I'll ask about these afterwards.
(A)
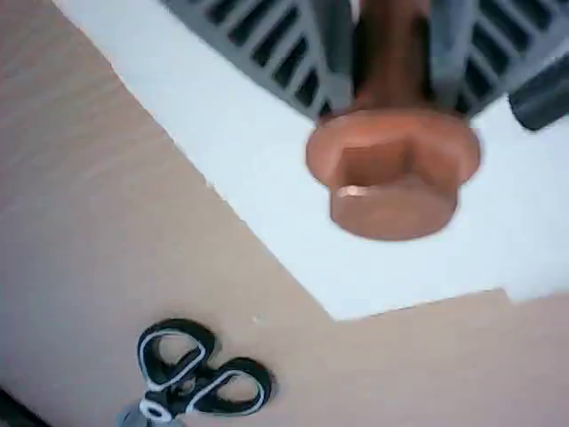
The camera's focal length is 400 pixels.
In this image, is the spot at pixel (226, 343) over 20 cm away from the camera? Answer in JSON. {"result": true}
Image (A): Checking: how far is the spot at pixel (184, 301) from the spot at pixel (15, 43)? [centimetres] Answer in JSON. {"result_cm": 16.9}
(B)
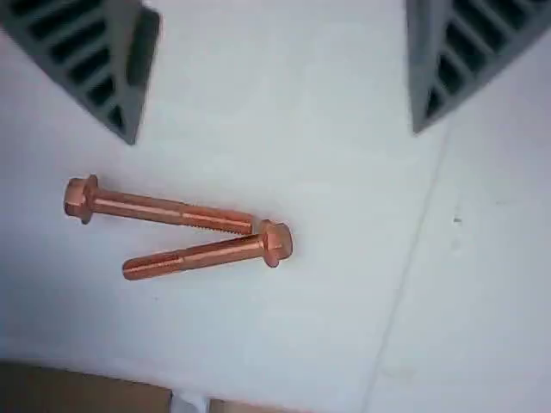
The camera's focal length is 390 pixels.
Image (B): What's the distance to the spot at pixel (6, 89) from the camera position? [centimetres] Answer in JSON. {"result_cm": 14.1}
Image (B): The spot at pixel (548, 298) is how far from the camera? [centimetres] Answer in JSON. {"result_cm": 14.2}
